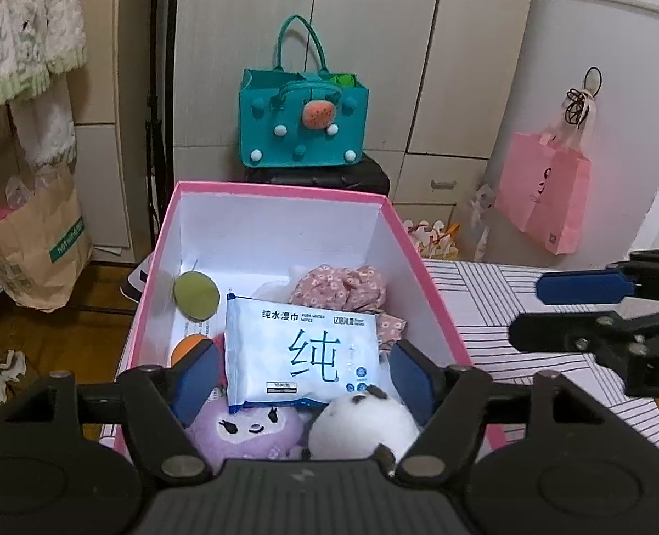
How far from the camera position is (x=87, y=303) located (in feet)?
3.833

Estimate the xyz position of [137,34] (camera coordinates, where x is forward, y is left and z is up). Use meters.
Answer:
(0.976, 0.561, 0.695)

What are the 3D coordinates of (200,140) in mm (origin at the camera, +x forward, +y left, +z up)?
(1027, 346, 342)

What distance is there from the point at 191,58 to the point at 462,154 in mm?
903

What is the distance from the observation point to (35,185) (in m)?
0.846

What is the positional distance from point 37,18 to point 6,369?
0.929m

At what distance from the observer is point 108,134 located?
3.404 feet

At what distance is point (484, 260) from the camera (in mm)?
1384

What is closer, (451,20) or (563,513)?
(563,513)

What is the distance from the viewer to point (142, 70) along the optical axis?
107.4cm

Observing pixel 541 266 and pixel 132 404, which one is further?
pixel 541 266

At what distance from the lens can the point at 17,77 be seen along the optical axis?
591 millimetres

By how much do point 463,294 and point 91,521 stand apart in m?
0.481

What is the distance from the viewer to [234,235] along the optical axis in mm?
399

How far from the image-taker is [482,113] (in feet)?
3.967

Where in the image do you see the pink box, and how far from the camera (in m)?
(398, 239), 0.366 m

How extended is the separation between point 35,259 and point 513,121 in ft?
4.846
